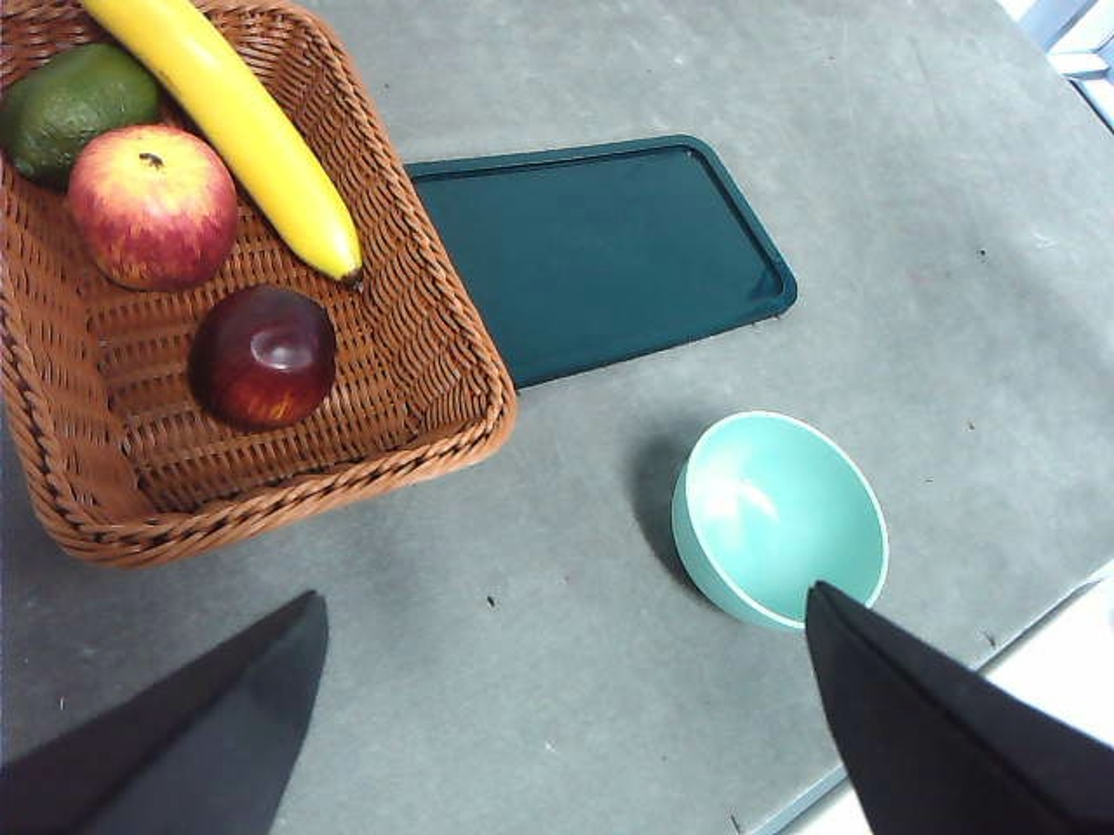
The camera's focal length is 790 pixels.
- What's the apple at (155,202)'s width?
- ~6.9 centimetres
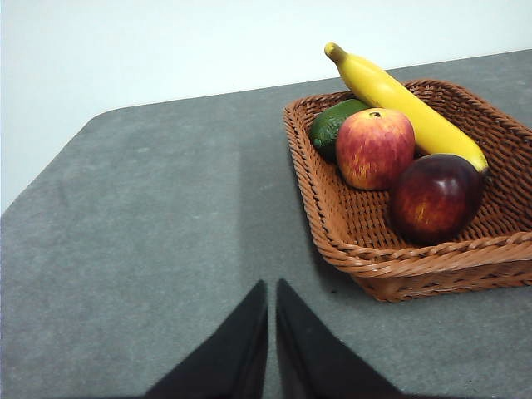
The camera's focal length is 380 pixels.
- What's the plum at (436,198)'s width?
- ~6.9 centimetres
